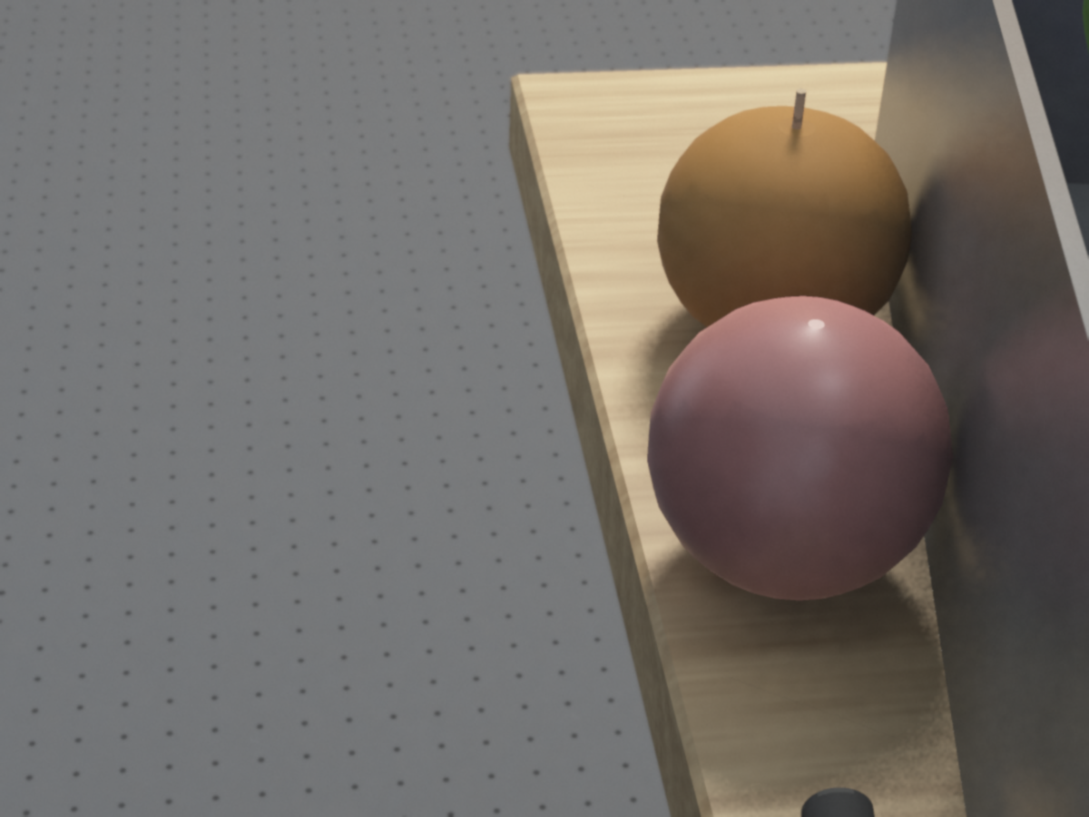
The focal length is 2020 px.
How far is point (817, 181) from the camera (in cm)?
49.2
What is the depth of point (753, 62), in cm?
213.2
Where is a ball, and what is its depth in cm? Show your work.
Position in the image: (799, 447)
Edge pixels: (692, 340), (906, 555)
Size in the image = √((906 − 692)² + (555 − 340)²) = 303 px
Physical size ≈ 6.5 cm
Distance = focal length × physical size ÷ size in the image = 2020 × 6.5 ÷ 303 = 43.3 cm
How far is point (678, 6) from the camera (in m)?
2.23
